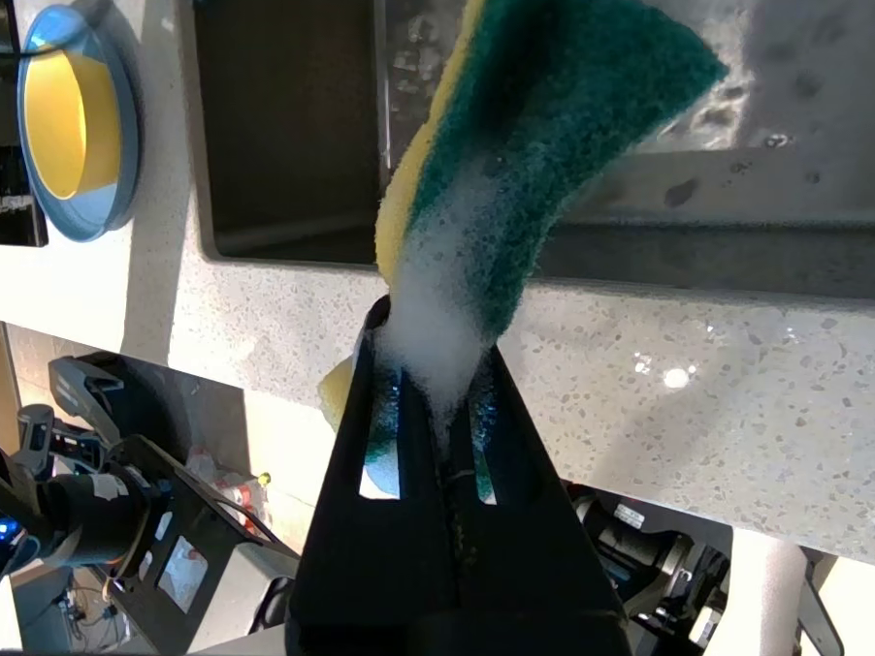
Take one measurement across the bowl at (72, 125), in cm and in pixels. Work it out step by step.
Real span ≈ 12.5 cm
Edge pixels: (61, 50), (82, 193)
Apparent span = √((82 − 61)² + (193 − 50)²) = 145 px
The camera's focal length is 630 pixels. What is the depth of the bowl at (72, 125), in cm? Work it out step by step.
Depth = focal length × real span / apparent span = 630 × 12.5 / 145 = 54.3 cm
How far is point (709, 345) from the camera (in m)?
0.27
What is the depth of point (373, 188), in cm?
60.8
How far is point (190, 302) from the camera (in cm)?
52.6
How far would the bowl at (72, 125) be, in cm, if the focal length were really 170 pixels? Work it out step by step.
Depth = focal length × real span / apparent span = 170 × 12.5 / 145 = 14.7 cm
